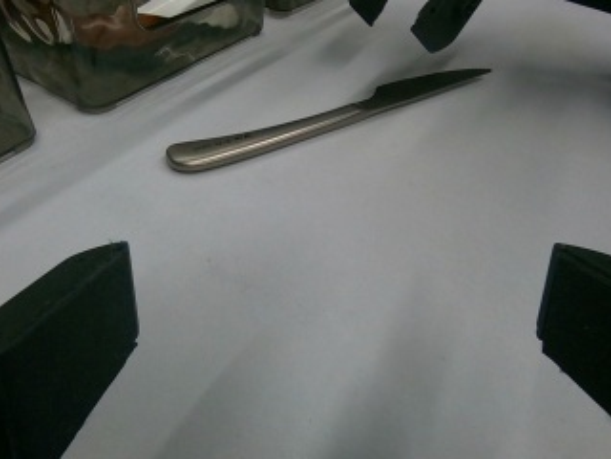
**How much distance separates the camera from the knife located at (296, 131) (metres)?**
Approximately 0.212 metres.

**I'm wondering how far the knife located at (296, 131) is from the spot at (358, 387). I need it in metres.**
The distance is about 0.130 metres.

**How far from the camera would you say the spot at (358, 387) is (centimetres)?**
The depth is 13.2 centimetres.

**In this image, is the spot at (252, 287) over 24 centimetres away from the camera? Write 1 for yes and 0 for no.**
0

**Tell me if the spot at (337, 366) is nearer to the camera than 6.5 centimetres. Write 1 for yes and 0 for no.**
0

